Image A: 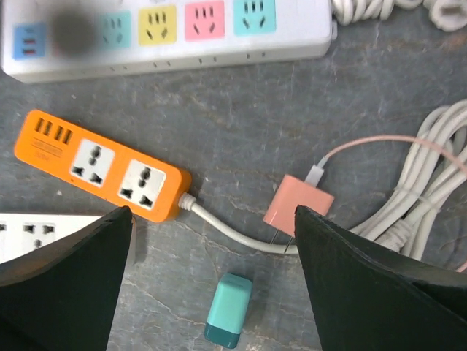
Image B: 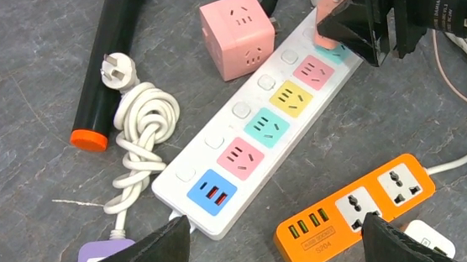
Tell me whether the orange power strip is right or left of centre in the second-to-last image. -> left
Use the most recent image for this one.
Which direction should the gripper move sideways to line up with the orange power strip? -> right
